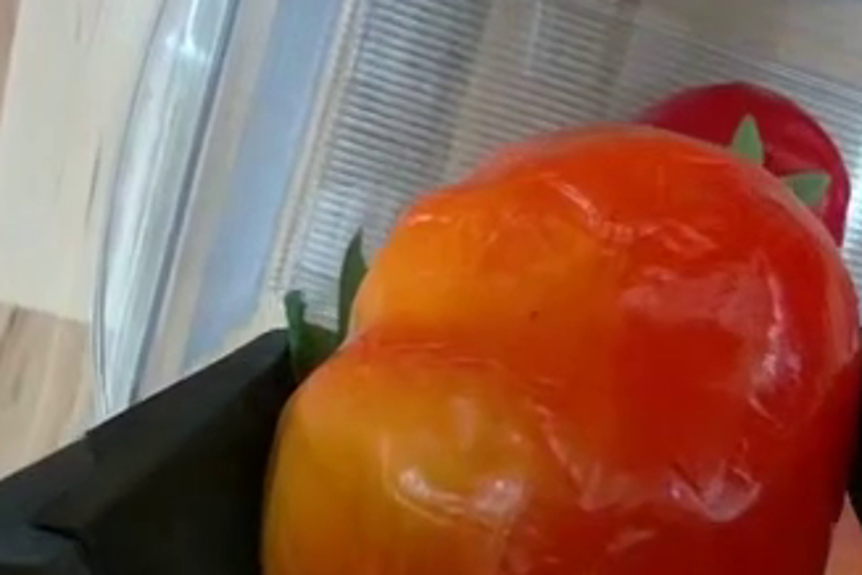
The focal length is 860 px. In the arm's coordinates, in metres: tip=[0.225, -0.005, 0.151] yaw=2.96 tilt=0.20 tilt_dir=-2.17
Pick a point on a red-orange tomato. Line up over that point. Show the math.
Red-orange tomato: at (565, 433)
Going straight down, the gripper lands at: (567, 375)
Error right in the picture ≈ -0.005 m
Error up in the picture ≈ 0.007 m (as if seen from straight overhead; perspective puts the point's pixel below the landing spot)
Picture right, in the arm's axes = (cos(yaw), sin(yaw)) = (cos(2.96), sin(2.96)) = (-0.984, 0.181)
Picture up, in the arm's axes = (-sin(yaw), cos(yaw)) = (-0.181, -0.984)
Move = error right · picture right + error up · picture up = -0.005 · (-0.984, 0.181) + 0.007 · (-0.181, -0.984) = (0.004, -0.008) m
Goal = tip + move = (0.225, -0.005) + (0.004, -0.008) = (0.229, -0.013) m
Distance to move = √(0.004² + (-0.008)²) = 0.009 m
Lined up before moving (within 0.02 m)? 0.009 < 0.02, so yes
